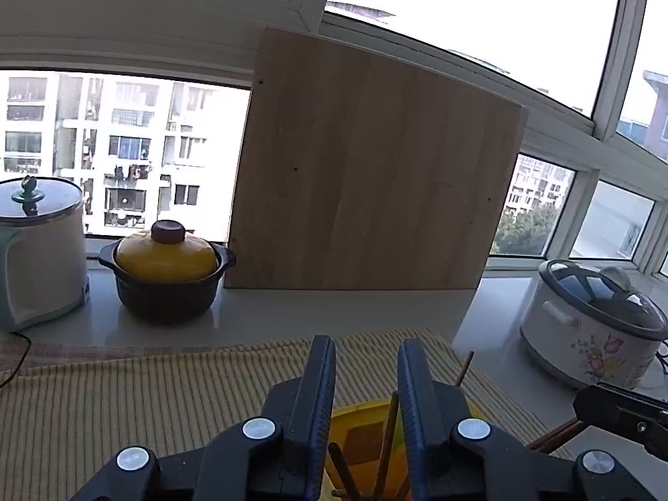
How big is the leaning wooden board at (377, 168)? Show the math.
Actual span ≈ 41.3 cm
Edge pixels: (358, 290), (396, 59)
Span in the image = √((396 - 358)² + (290 - 59)²) = 234 px
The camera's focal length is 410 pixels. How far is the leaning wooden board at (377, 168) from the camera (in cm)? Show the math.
Distance from the camera = focal length · actual span / span in the image = 410 · 41.3 / 234 = 72.4 cm
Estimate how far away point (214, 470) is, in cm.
6.4
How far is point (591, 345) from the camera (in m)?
0.553
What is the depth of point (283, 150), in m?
0.605
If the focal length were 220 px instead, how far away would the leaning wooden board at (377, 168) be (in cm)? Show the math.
Distance from the camera = focal length · actual span / span in the image = 220 · 41.3 / 234 = 38.8 cm
